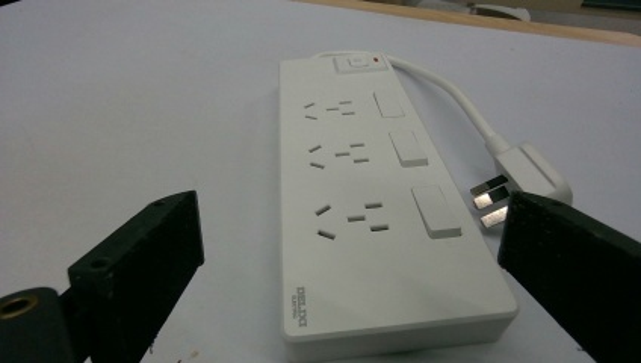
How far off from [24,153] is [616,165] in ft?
1.271

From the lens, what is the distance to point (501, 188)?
0.166 meters

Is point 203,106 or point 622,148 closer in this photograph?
point 622,148

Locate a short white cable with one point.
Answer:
(454, 94)

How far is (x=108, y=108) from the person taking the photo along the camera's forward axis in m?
0.267

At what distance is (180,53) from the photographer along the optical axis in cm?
33.6

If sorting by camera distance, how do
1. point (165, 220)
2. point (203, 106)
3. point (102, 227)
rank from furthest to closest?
1. point (203, 106)
2. point (102, 227)
3. point (165, 220)

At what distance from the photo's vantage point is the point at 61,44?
0.370 m

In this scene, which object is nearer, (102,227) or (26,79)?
(102,227)

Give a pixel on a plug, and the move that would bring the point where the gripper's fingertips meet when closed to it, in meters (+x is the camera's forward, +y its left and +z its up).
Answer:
[522,177], offset (0.039, -0.085, 0.008)

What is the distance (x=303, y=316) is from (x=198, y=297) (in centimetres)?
5.8

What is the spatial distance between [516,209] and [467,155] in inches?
5.12

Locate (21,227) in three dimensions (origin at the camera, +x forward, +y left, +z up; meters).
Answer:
(0.182, 0.167, -0.026)

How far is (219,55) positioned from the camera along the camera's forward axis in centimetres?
32.8

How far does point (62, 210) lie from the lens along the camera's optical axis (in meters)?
0.190

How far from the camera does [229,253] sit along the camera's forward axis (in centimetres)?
16.5

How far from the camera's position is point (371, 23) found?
36.7 centimetres

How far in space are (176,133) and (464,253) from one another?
205 millimetres

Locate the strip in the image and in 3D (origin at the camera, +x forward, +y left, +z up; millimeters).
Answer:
(363,188), at (158, -21, -3)

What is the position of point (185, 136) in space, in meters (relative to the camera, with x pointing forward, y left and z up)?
(0.235, 0.096, 0.032)
